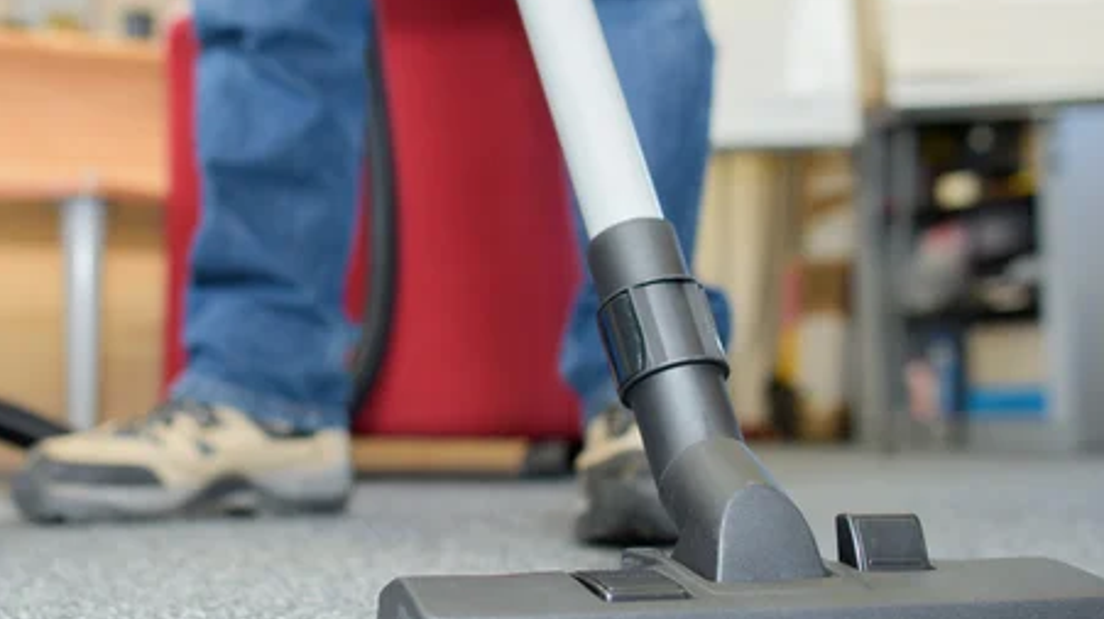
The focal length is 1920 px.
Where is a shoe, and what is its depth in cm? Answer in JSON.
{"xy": [184, 468], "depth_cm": 159.9}
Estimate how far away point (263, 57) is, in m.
1.624
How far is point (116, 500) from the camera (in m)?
1.588
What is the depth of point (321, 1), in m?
1.635
